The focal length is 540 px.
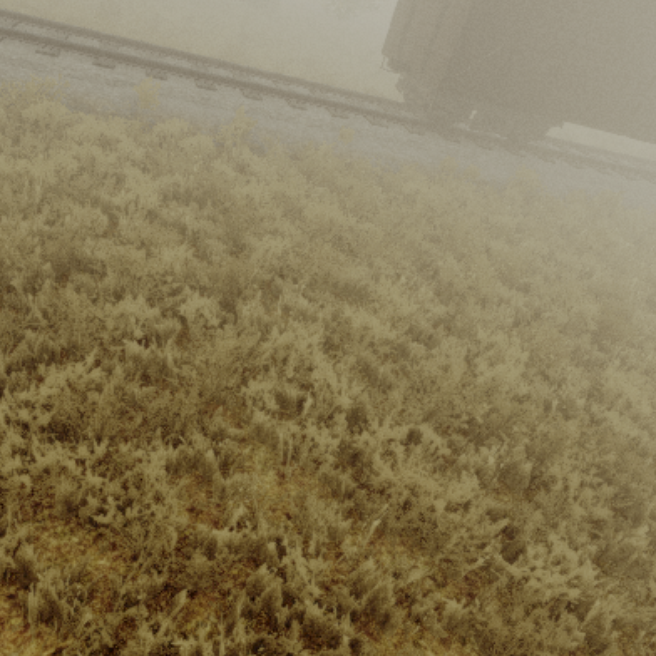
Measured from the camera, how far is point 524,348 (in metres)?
6.40

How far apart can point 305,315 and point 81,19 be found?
1320cm

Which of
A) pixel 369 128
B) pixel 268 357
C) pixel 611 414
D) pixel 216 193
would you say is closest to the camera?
pixel 268 357

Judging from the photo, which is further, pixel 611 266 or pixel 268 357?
pixel 611 266

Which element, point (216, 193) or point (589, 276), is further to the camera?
point (589, 276)

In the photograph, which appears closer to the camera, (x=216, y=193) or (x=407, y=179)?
(x=216, y=193)

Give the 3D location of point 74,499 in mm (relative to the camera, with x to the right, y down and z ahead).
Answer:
(-1714, 1151, 3541)

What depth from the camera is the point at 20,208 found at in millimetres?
6125

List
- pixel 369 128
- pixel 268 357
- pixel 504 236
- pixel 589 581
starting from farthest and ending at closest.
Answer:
pixel 369 128, pixel 504 236, pixel 268 357, pixel 589 581

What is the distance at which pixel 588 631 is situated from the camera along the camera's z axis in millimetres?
3990

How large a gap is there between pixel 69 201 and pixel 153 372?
2.81 meters

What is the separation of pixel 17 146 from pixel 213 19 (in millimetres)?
14779

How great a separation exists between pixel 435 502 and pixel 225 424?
5.79ft

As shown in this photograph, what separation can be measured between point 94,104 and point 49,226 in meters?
4.35

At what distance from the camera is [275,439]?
4531mm

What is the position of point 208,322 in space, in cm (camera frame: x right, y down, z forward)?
(-121, -7, 531)

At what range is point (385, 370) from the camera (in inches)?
220

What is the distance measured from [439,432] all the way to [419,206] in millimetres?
4609

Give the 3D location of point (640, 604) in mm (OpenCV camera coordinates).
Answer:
(2417, 2150, 4371)

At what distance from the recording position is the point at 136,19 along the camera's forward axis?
15.5m

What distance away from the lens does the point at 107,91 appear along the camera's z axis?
9.34m

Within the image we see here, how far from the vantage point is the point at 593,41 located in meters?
11.8

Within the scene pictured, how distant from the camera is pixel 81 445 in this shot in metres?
3.63
